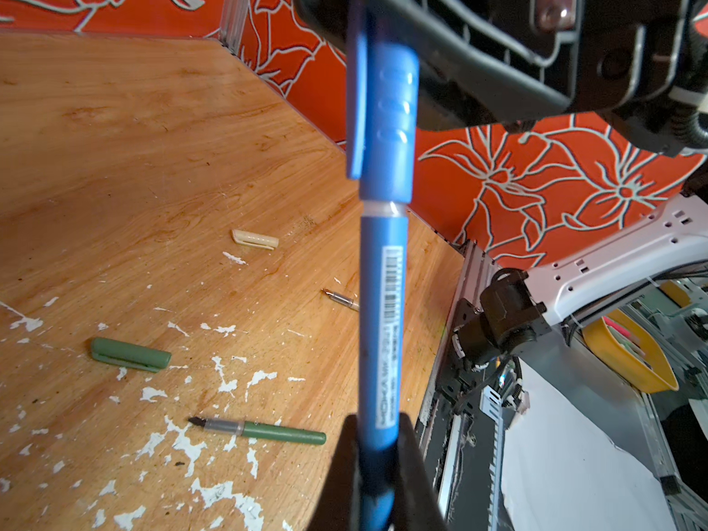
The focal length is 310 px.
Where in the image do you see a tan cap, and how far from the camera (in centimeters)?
(255, 238), 41.4 centimeters

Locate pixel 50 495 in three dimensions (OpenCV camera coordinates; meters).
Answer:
(-0.200, 0.142, 0.227)

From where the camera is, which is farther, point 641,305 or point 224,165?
point 641,305

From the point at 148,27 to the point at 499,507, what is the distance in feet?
2.998

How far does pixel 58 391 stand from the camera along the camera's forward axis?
25.7 centimetres

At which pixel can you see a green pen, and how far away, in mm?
[263,430], 295 mm

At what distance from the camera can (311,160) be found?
0.596 m

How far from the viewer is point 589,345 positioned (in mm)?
699

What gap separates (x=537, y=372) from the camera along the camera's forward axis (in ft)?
1.822

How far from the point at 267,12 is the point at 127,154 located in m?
0.494

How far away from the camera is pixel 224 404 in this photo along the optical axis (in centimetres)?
30.0

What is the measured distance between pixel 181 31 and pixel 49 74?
0.315 m

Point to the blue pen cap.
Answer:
(389,109)

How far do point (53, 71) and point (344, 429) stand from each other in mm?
590

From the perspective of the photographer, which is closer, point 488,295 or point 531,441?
point 488,295

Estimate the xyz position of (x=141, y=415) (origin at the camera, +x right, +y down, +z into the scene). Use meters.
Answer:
(-0.171, 0.114, 0.270)

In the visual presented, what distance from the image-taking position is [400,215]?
2.85 inches

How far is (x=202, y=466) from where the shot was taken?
0.268 m

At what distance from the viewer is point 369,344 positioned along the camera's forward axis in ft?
0.252

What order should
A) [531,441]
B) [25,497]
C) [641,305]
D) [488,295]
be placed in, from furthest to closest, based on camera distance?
1. [641,305]
2. [531,441]
3. [488,295]
4. [25,497]

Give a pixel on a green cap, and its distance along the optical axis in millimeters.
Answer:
(130, 354), 282 millimeters
